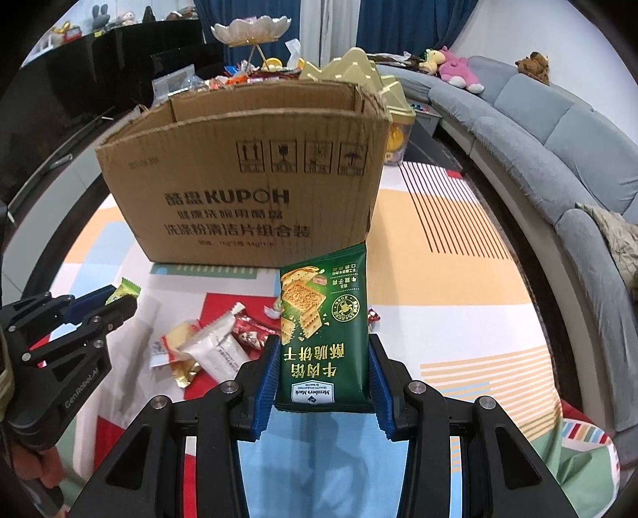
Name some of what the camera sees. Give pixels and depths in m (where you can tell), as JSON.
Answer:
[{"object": "dark-green cracker packet", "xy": [323, 327], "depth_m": 0.111}, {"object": "grey sofa", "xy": [558, 132]}]

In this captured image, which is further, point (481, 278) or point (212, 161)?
point (481, 278)

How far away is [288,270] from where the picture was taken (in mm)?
135

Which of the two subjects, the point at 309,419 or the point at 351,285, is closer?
the point at 351,285

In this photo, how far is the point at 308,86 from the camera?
0.676 feet

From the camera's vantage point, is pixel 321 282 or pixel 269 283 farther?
pixel 269 283

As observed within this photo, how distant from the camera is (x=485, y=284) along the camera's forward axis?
24.0cm

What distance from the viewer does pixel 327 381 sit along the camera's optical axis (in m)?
0.098

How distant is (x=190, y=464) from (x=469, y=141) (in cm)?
149.1

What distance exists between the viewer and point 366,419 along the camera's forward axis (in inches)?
6.32

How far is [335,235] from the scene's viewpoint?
0.639ft

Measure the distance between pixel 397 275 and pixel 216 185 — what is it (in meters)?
0.186

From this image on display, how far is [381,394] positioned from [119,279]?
0.302 metres

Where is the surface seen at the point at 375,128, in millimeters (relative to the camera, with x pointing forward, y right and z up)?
(121, 31, 84)

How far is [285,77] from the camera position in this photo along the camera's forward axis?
36.6 centimetres

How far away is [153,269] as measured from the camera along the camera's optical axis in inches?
9.13

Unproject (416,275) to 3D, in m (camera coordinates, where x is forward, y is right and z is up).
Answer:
(0.242, 0.097, -0.001)

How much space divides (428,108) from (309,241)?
182.2 centimetres
